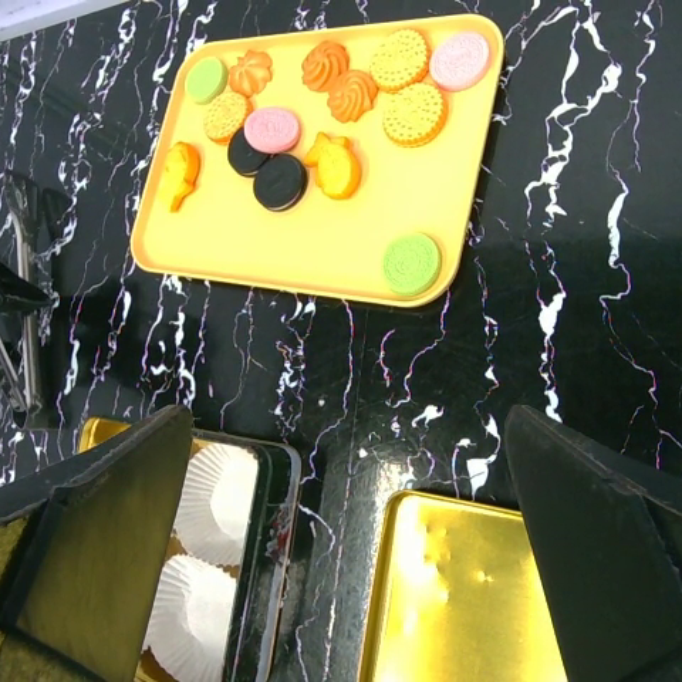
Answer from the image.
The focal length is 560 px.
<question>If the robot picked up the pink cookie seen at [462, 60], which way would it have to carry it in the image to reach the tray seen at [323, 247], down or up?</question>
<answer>Down.</answer>
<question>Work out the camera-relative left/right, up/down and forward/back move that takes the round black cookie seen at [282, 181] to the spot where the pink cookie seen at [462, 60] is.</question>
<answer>Right by 13.6cm / up by 7.4cm / back by 4.6cm.</answer>
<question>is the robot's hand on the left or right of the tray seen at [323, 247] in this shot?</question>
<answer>Right.</answer>
